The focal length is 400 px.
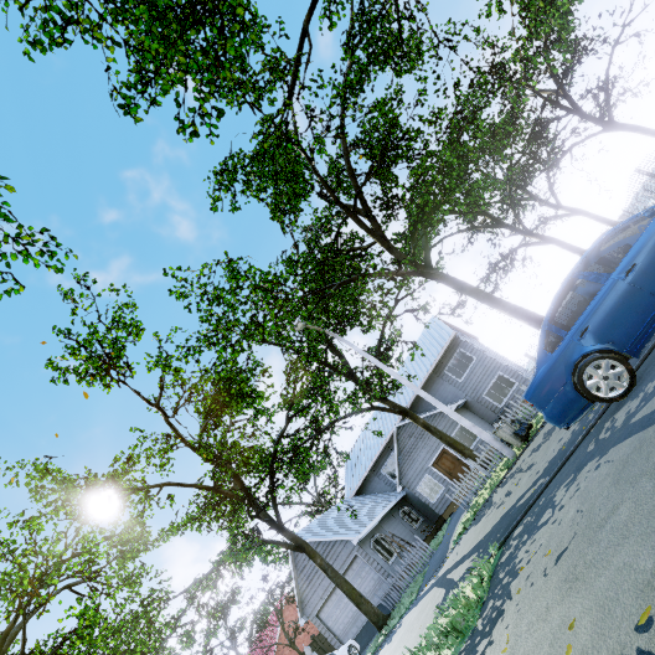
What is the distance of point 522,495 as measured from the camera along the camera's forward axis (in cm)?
754

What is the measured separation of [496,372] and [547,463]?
65.5 feet

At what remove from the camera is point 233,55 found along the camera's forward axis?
5.46 metres

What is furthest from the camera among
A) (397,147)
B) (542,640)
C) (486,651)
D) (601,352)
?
(397,147)

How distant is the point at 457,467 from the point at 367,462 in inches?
305

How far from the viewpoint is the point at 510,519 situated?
7.17 metres

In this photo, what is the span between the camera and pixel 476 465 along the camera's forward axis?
17.1m

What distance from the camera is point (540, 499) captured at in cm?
592

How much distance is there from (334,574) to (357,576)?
5416mm

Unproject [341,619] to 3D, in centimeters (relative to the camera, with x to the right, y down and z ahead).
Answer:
(83, 1668, 2180)

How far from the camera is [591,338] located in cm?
522

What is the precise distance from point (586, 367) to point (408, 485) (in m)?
22.5

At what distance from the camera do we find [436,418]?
81.4 ft

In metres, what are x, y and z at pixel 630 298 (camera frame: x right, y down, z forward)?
(3.88, -0.36, 5.04)

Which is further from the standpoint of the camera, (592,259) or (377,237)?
(377,237)

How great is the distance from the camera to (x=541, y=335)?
224 inches

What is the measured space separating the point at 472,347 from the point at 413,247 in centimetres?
1484

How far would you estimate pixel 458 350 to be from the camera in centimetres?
2732

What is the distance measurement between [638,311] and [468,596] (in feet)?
14.7

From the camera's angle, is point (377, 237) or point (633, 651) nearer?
point (633, 651)

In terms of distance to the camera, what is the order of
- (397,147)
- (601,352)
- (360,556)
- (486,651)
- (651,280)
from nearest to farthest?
(486,651) < (651,280) < (601,352) < (397,147) < (360,556)

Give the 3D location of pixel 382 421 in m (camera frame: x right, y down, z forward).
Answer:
(4.47, 7.62, 31.57)
